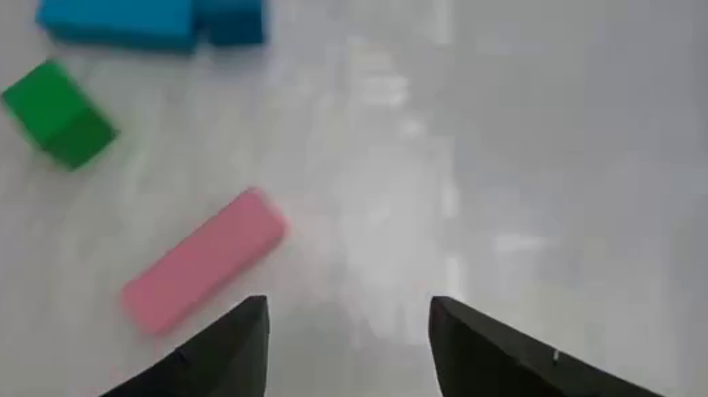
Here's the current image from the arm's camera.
<question>Sweeping your eyes right to left across the picture, which one do you see second, the pink block at pixel x=240, y=234 or the green block at pixel x=69, y=129? Format: JSON</question>
<answer>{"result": "the green block"}</answer>
<question>To shift the view from the pink block at pixel x=240, y=234 toward the green block at pixel x=69, y=129, should the camera pan left or right? Format: JSON</question>
<answer>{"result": "left"}</answer>
